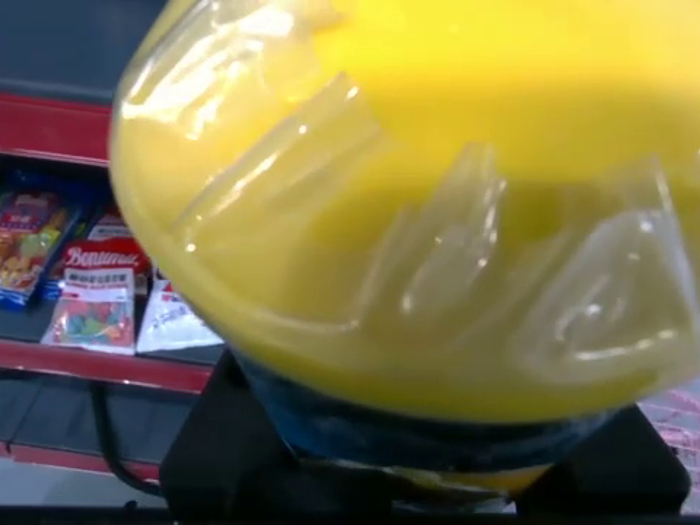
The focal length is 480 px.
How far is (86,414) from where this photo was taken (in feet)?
3.299

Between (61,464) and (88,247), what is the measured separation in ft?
1.826

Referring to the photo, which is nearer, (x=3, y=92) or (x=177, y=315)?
(x=3, y=92)

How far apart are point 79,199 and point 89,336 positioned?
25.1 centimetres

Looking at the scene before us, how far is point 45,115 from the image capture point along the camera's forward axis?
324mm

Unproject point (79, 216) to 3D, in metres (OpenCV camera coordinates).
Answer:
(-0.430, -0.073, 0.764)

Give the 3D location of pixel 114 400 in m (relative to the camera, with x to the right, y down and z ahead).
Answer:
(-0.502, 0.294, 1.024)

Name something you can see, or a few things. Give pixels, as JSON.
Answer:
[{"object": "yellow-lidded can", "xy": [503, 190]}]

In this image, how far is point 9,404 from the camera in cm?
101.4

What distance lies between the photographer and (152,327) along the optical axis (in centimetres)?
66.9

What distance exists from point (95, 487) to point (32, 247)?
22.30 inches

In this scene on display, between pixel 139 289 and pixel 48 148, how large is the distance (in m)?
0.386

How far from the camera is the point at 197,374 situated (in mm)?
670

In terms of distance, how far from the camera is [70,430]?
3.242 ft

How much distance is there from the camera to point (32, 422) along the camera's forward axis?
99.7 centimetres

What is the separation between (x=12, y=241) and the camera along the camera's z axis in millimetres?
723
